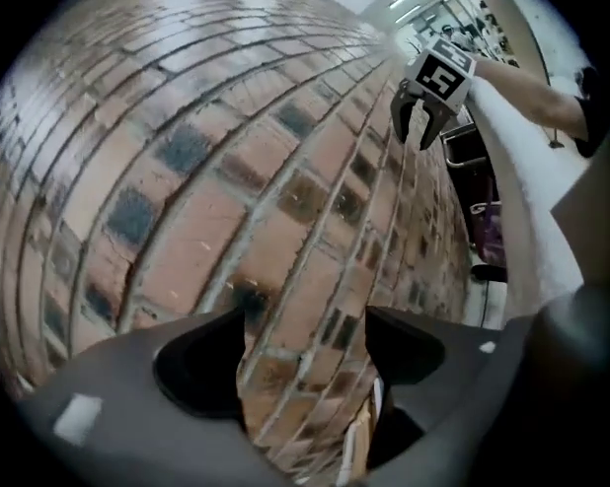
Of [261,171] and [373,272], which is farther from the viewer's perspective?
[373,272]

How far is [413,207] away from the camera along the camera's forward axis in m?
0.27

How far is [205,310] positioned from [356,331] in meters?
0.17

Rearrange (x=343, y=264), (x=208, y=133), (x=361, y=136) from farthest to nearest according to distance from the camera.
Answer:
(x=361, y=136)
(x=343, y=264)
(x=208, y=133)

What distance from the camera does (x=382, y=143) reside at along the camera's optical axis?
23.9 cm

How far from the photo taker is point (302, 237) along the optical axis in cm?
14.7

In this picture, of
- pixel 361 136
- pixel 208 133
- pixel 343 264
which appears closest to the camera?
pixel 208 133

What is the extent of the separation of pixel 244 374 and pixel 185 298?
0.09 metres

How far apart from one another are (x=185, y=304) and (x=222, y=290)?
0.03 meters

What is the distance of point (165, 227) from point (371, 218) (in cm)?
23.2

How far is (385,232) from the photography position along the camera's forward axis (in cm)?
21.3

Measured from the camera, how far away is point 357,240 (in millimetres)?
183

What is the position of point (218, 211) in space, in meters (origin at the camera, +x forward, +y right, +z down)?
(0.110, -0.071, -0.026)

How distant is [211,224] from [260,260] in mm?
50

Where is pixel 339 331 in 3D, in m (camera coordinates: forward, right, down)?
(0.161, 0.041, 0.106)

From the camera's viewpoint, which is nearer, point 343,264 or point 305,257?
point 305,257

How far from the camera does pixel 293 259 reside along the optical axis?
0.14 m

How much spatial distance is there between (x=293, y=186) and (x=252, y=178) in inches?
1.66

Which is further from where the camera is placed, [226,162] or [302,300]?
[302,300]

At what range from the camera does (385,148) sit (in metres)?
0.24

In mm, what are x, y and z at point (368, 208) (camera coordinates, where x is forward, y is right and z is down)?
(199, 90, -50)

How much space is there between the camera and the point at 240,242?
0.12 m

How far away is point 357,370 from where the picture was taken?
6.76 inches
